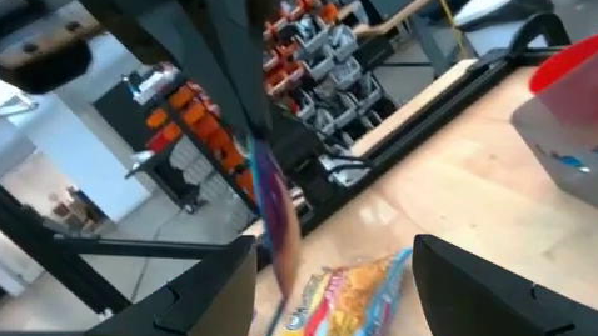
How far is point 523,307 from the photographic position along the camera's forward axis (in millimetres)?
65

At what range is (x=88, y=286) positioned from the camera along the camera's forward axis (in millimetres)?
583

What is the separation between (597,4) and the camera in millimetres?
2600

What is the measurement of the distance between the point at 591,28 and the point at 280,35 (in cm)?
183.6

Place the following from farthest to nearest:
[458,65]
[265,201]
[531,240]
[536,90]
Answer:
1. [458,65]
2. [536,90]
3. [531,240]
4. [265,201]

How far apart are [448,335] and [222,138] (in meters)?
2.579

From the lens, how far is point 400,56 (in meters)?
4.303

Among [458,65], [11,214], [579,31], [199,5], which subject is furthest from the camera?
[579,31]

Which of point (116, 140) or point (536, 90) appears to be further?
point (116, 140)

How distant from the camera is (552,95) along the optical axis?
37.5 centimetres

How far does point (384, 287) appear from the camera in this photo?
0.386m

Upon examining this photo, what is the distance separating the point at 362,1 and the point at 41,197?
4447mm

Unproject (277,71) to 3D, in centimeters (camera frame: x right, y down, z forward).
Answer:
(-11.9, -51.8, 220.1)

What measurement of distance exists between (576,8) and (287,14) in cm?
203.5

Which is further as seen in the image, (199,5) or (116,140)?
(116,140)

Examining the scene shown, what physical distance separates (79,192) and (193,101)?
3.214 metres

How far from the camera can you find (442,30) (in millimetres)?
2512

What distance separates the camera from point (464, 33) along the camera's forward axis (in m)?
2.041

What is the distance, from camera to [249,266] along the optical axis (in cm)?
9.1

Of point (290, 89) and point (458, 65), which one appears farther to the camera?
point (290, 89)

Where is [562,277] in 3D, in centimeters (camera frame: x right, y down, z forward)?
(20.2, 8.5, 30.8)

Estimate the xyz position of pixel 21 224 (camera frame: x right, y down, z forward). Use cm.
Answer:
(-38.0, 7.7, 54.3)

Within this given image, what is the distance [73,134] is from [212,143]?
3.014 metres
